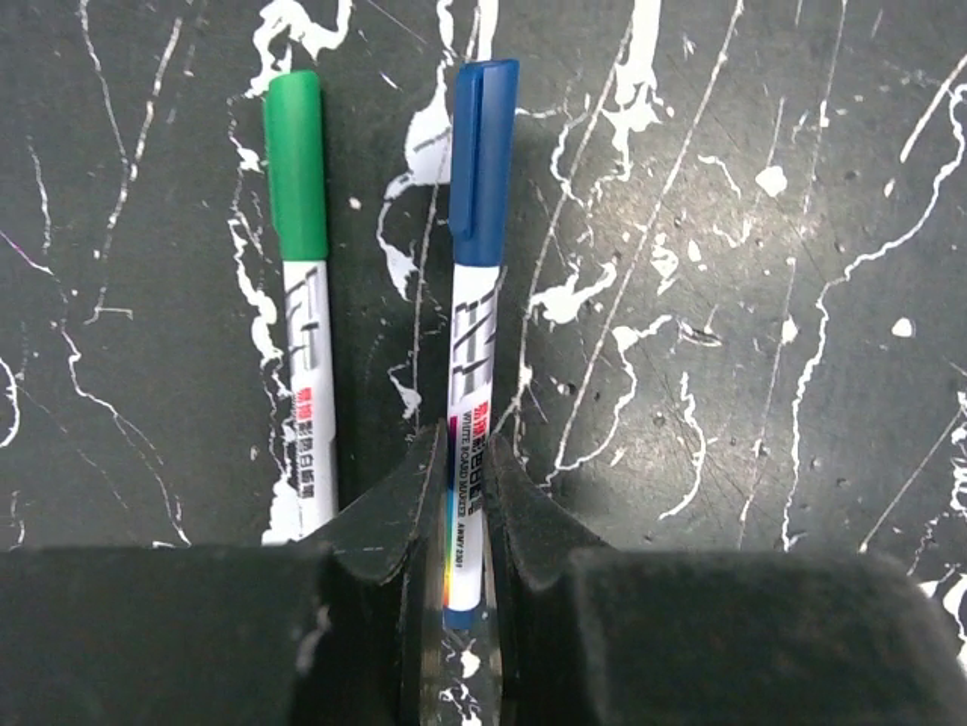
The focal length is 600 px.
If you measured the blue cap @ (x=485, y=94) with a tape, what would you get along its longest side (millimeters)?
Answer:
39 mm.
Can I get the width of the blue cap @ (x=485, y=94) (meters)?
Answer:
About 0.012 m, judging by the image.
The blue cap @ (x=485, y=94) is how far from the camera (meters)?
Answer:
Approximately 0.114 m.
